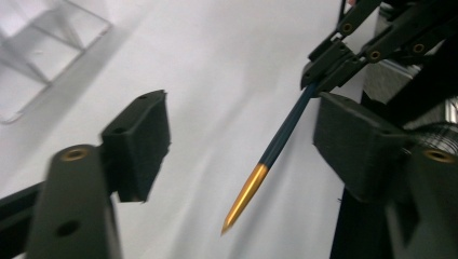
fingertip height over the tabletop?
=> I'd estimate 9.3 centimeters.
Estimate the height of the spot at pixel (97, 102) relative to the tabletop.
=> Its height is 0.0 centimeters.
